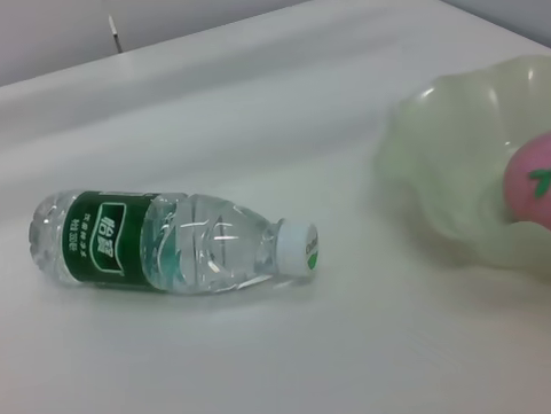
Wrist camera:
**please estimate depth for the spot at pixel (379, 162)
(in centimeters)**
approximately 42.1 cm

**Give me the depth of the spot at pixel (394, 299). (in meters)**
approximately 0.397 m

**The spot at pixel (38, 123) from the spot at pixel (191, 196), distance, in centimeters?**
approximately 32.9 cm

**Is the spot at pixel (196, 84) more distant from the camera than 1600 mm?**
nope

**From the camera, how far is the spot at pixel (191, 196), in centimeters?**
approximately 42.2 cm

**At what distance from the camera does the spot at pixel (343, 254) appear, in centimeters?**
approximately 43.9 cm

